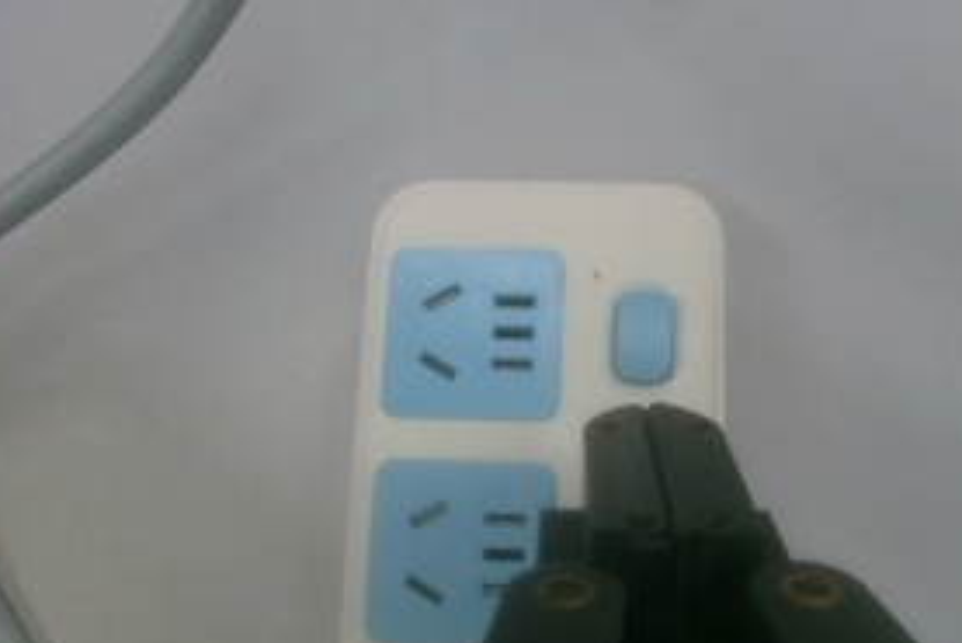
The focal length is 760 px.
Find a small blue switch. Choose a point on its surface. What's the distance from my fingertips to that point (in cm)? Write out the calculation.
Where the fingertips would meet: at (638, 461), depth ≈ 11.2 cm
Small blue switch: at (644, 338), depth ≈ 14.4 cm
Forward = object depth - fingertip depth = 14.4 - 11.2 = 3.2 cm
Right of the fingertips ≈ 0.4 cm
Down from the fingertips ≈ -2.1 cm
Distance = √(forward² + right² + down²) = √(3.2² + 0.4² + (-2.1)²) = 3.8 cm
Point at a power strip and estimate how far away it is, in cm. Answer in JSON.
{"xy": [546, 293], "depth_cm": 14.7}
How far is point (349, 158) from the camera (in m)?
0.183
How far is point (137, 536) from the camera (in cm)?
17.0
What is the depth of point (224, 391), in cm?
17.4
